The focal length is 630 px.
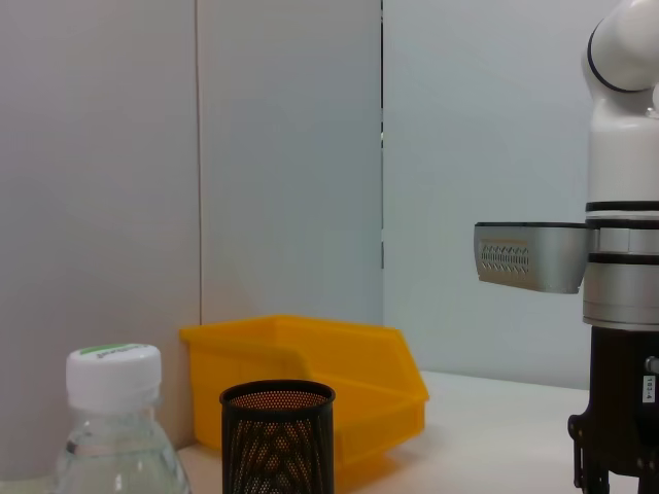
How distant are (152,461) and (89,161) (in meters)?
0.394

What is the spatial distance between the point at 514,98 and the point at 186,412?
619mm

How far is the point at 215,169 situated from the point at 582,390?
1.848ft

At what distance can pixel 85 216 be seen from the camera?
1.813ft

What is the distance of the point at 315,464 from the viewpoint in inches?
16.72

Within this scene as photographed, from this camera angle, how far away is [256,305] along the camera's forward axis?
75.0 centimetres

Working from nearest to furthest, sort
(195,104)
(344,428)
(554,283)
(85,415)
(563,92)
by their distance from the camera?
(85,415)
(554,283)
(344,428)
(195,104)
(563,92)

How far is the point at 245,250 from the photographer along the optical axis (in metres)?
0.732

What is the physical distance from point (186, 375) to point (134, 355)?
1.487 ft

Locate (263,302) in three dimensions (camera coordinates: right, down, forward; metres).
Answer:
(-0.072, 0.064, 0.759)

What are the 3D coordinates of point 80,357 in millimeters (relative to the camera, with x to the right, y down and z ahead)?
(-82, 37, 215)

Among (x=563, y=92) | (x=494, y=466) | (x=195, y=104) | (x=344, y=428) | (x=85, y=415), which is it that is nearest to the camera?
(x=85, y=415)

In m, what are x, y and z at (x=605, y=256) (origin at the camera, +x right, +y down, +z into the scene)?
(0.174, 0.005, 0.390)

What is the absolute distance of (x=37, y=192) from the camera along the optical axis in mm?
514

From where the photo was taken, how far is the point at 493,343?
3.054 ft

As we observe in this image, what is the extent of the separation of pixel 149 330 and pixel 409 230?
1.625ft

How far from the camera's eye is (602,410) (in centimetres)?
39.4

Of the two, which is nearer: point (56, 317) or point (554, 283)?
point (554, 283)

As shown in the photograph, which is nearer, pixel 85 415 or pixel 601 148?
pixel 85 415

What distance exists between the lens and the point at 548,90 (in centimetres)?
88.1

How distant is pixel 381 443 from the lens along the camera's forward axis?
0.555 m

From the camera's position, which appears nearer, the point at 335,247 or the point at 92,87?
the point at 92,87

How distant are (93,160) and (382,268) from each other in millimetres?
556
